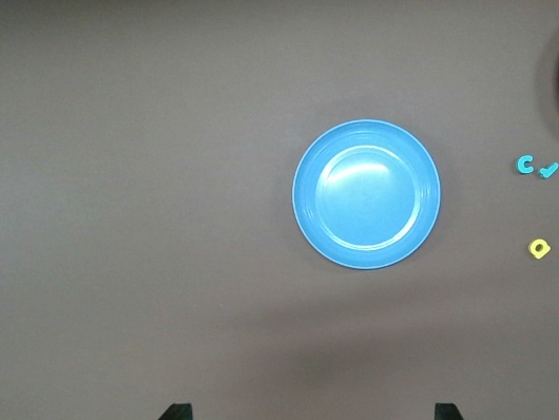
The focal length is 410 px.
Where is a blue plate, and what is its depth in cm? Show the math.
Position in the image: (366, 185)
Edge pixels: (367, 119), (367, 268)
Size in the image = 268 − 119 = 149 px
Real size ≈ 19.9 cm
Depth = focal length × real size ÷ size in the image = 410 × 19.9 ÷ 149 = 54.8 cm
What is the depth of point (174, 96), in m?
0.553
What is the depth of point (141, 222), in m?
0.574
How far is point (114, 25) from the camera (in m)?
0.541
